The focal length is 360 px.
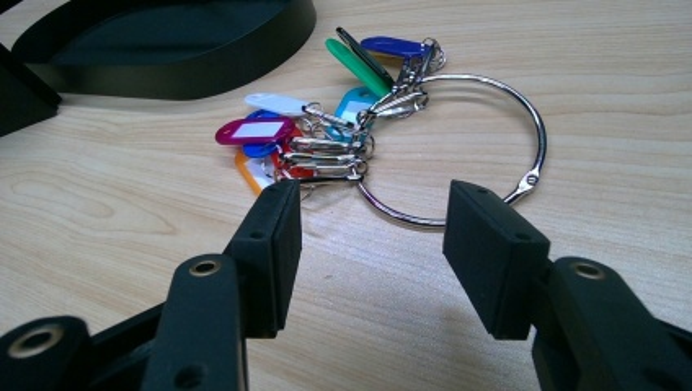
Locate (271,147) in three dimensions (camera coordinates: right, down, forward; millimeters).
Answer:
(-36, -24, 175)

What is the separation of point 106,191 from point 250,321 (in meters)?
0.179

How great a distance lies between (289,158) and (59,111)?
243mm

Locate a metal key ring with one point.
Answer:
(464,155)

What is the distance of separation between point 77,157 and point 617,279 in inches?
11.35

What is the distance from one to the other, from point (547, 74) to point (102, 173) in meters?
0.261

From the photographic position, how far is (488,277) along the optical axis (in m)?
0.079

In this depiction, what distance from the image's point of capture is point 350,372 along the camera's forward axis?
0.117 meters

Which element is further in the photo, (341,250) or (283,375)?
(341,250)

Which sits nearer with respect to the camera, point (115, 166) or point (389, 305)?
point (389, 305)

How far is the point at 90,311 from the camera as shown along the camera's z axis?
0.509 feet

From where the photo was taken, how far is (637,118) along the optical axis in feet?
0.498

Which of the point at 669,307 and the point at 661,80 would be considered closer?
the point at 669,307

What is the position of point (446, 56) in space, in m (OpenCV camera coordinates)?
(0.060, -0.083, 0.210)

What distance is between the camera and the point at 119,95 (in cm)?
27.0

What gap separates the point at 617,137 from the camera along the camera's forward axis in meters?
0.148

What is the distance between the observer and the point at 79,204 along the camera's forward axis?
20.4cm

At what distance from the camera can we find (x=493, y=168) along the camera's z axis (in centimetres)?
15.3
